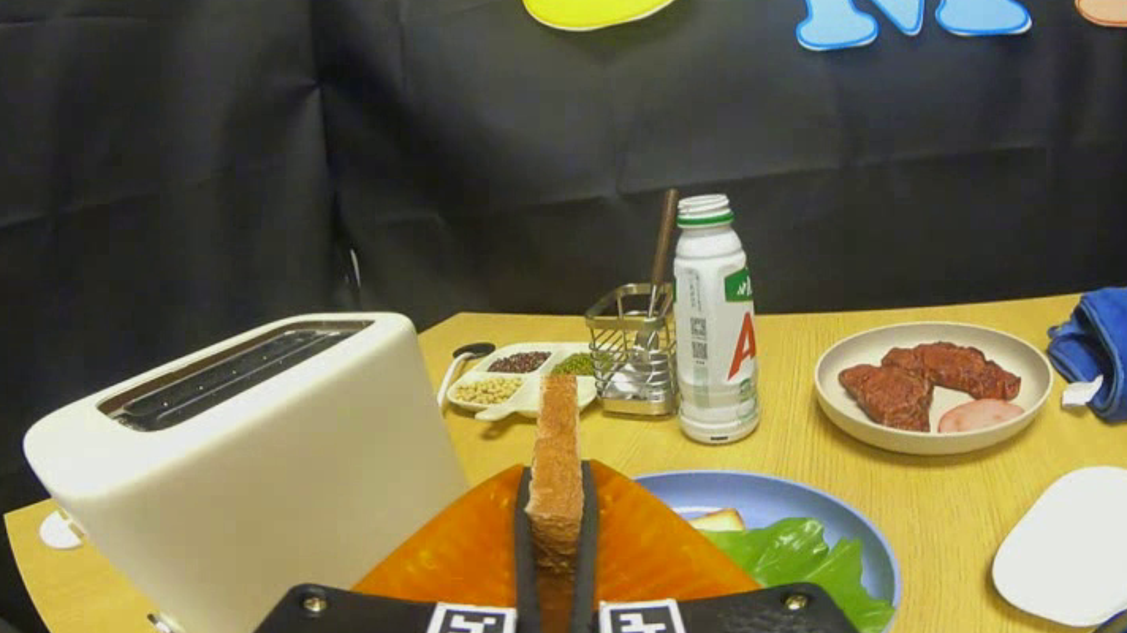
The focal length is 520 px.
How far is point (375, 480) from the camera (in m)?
0.21
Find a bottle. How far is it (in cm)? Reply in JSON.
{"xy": [716, 322], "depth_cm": 33.6}
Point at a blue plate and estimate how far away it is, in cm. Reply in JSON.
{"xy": [872, 551], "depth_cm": 17.4}
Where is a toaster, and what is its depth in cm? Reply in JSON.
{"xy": [271, 456], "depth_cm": 16.4}
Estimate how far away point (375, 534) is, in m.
0.20
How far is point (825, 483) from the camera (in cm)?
27.5
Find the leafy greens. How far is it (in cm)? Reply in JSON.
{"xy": [801, 559], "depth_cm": 18.4}
